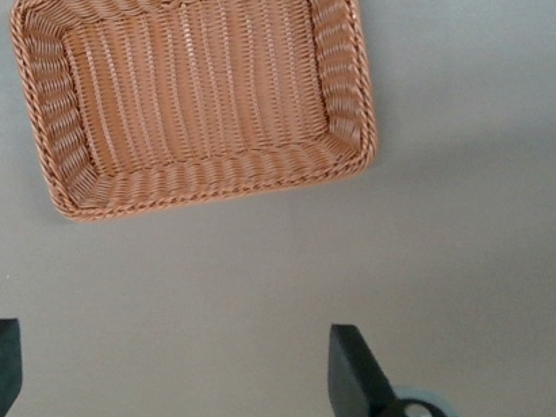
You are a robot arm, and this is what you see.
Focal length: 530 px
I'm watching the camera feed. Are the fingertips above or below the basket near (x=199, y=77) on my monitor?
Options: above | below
below
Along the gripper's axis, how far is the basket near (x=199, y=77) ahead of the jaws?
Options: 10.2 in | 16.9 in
16.9 in
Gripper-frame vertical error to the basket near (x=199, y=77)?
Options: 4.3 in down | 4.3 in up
4.3 in up
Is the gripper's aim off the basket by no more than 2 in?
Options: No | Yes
No
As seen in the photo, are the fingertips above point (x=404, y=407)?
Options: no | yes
yes
